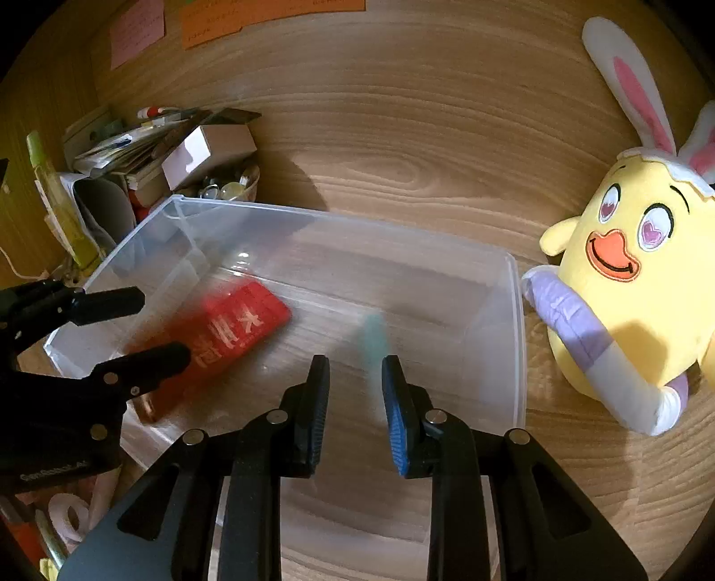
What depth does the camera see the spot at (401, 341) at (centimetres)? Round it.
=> 19 centimetres
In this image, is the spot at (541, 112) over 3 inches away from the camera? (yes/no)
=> yes
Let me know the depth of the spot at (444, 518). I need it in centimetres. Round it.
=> 4 centimetres
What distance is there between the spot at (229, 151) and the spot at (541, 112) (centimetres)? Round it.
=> 27 centimetres
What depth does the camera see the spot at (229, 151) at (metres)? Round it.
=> 0.21 metres
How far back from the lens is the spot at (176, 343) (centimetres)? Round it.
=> 12 centimetres
